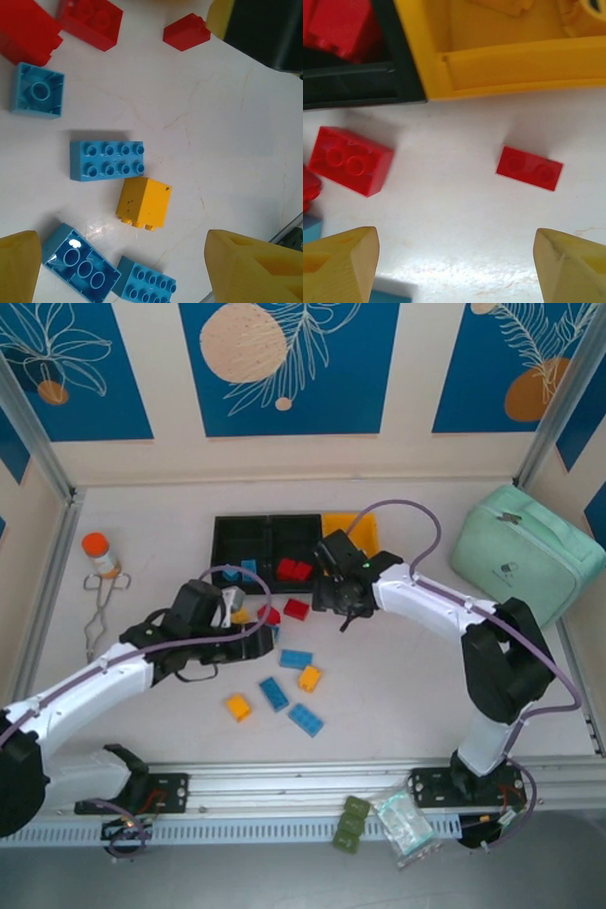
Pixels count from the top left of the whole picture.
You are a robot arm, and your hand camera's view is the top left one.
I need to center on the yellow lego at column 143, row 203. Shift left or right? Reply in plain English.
To center on the yellow lego at column 143, row 203, the arm must translate right.

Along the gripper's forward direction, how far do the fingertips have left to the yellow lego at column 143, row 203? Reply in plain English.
Ignoring sideways offset, the yellow lego at column 143, row 203 is ahead of the fingertips along the gripper's pointing direction by 10.1cm.

